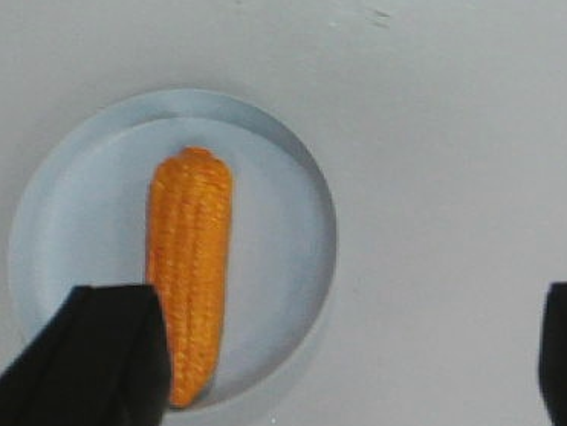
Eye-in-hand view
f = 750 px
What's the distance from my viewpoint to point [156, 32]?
46.8 cm
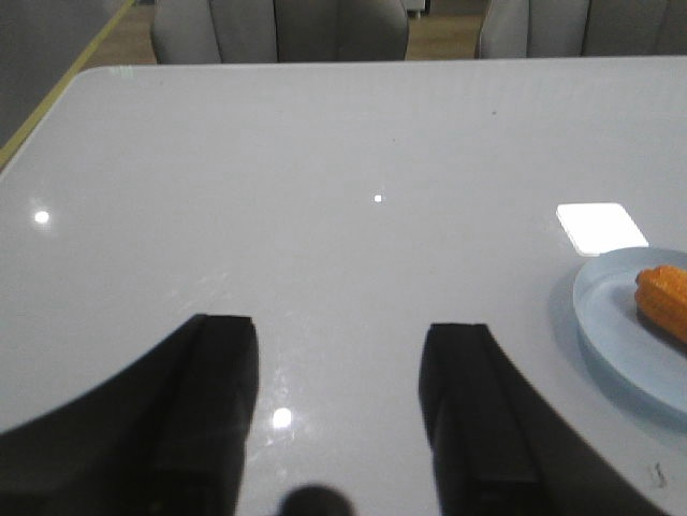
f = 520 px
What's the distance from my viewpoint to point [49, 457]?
6.7 cm
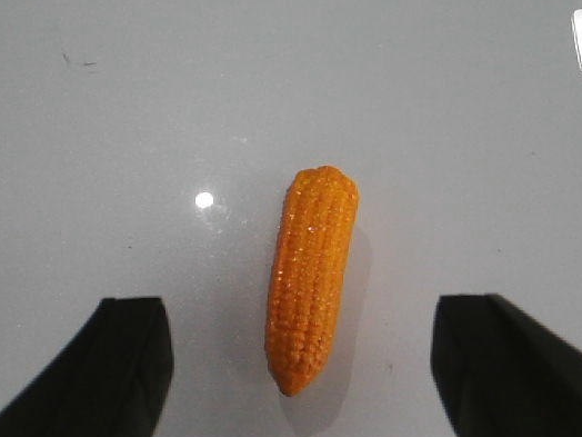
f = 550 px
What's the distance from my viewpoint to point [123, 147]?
40.3 cm
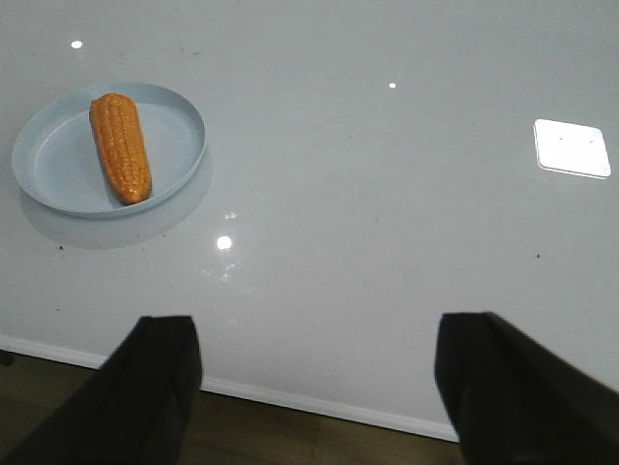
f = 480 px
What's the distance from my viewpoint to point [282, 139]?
52.2 cm
